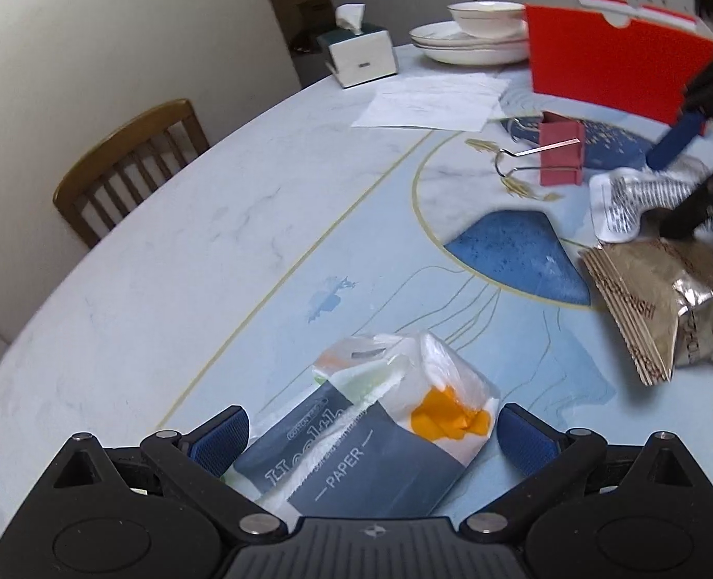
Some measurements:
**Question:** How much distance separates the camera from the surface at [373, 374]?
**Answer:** Roughly 12.3 centimeters.

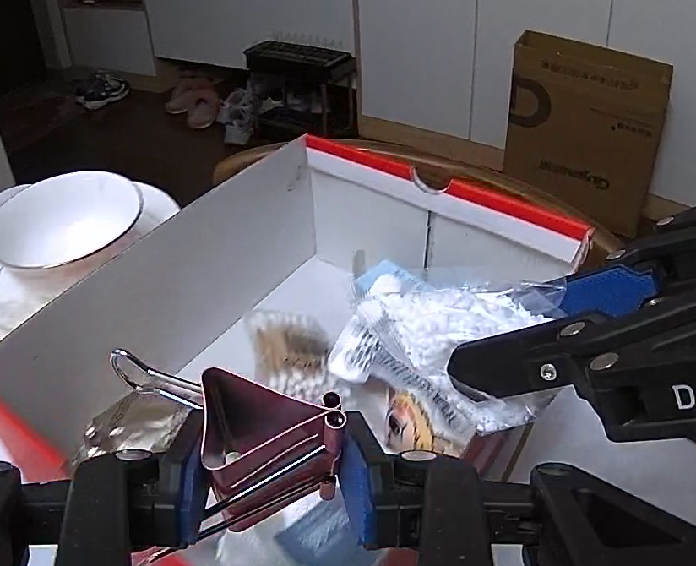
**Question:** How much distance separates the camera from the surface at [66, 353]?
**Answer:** Roughly 31.8 centimeters.

